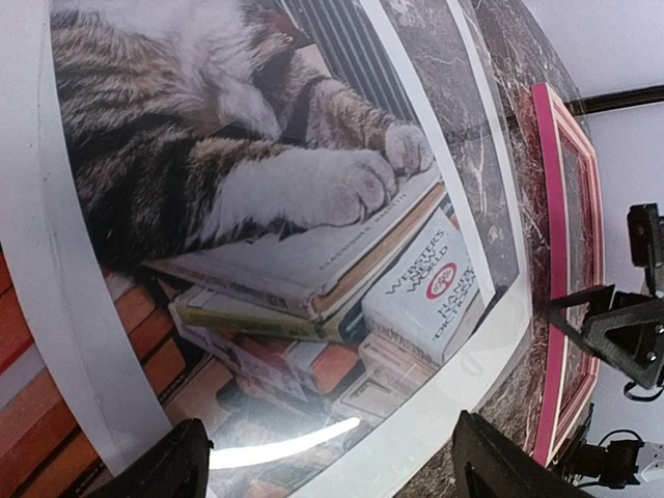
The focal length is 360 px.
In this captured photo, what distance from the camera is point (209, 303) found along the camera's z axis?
0.334 ft

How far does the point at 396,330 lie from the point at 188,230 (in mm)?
98

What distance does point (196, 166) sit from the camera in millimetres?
100

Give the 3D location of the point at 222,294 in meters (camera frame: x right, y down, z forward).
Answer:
(-0.030, 0.013, 0.105)

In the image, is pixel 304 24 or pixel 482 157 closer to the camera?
pixel 304 24

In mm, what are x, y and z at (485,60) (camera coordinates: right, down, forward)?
(134, -157, 245)

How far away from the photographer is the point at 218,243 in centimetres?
10.4

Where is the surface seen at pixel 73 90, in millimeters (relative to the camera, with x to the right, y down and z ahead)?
(-70, -45, 76)

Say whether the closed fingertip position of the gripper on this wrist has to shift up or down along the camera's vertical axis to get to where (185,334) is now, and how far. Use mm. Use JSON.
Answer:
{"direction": "up", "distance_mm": 29}

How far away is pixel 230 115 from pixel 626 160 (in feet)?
2.96

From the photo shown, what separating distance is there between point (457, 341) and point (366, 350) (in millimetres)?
71

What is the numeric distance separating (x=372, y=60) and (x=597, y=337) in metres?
0.23

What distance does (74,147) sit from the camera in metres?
0.08

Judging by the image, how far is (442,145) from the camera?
7.07 inches

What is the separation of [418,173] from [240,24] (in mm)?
104

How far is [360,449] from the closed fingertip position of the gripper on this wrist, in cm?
5.7

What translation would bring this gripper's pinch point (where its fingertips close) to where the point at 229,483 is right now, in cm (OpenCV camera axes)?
(-3.4, 2.6, 0.8)

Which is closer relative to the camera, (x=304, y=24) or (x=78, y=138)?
(x=78, y=138)

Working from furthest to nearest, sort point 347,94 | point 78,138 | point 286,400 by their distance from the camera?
point 347,94
point 286,400
point 78,138

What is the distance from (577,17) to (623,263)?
1.740 feet

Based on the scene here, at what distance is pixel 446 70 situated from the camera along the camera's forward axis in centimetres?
20.2

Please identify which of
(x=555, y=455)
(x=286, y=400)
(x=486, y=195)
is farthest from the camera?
(x=555, y=455)

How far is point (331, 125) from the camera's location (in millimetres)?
132

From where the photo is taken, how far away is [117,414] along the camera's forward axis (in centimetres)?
8.2

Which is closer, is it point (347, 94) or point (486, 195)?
point (347, 94)

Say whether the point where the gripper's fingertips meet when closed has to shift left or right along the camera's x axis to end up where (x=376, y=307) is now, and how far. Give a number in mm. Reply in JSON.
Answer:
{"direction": "right", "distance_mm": 19}

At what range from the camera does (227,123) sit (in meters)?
0.11
